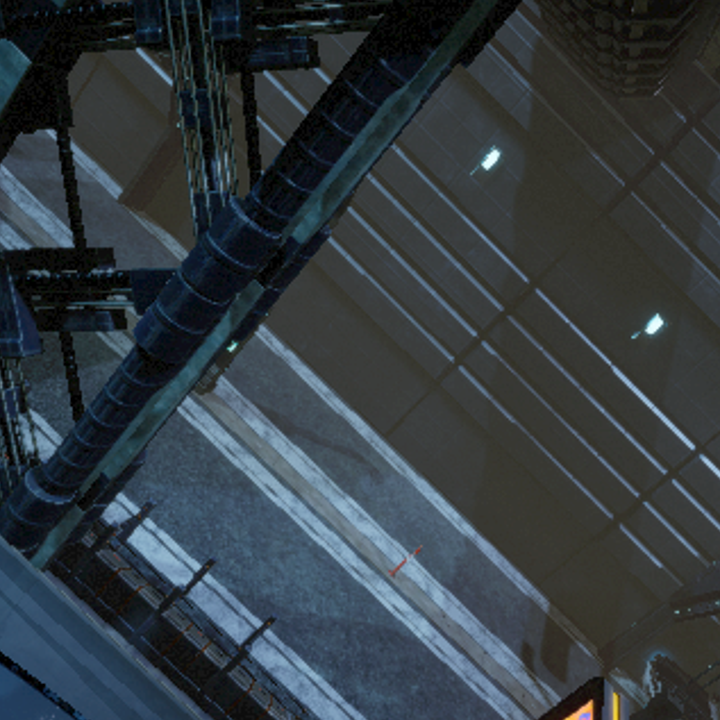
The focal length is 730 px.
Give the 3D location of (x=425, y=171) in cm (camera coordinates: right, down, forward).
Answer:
(180, -464, 1875)

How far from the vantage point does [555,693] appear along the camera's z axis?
52.5 feet

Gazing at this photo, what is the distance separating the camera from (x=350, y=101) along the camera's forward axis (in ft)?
16.5

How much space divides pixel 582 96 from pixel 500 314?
17.6ft

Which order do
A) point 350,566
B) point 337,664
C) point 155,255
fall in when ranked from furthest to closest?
point 155,255 > point 350,566 > point 337,664

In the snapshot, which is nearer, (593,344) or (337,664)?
(337,664)

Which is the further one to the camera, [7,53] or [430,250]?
[430,250]

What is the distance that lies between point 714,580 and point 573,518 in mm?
3917

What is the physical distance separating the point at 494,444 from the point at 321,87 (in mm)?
9918

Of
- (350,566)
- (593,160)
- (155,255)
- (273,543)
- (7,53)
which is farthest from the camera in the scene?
(155,255)

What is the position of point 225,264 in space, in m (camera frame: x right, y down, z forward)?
(-0.89, -0.64, 5.44)

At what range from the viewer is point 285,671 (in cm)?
1160

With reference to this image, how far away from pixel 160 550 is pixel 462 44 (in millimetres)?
9305

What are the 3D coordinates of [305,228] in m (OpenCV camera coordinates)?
(-0.38, -1.03, 6.13)

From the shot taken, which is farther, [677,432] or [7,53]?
[677,432]

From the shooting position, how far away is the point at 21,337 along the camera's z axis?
20.5ft

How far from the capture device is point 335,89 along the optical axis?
5035 mm

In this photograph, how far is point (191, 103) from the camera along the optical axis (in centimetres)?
537

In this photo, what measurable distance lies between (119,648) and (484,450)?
11.4 metres

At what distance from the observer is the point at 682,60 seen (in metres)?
14.4

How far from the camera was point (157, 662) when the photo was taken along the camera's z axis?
33.6 feet

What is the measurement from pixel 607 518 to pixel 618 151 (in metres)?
9.24

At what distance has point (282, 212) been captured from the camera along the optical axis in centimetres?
540
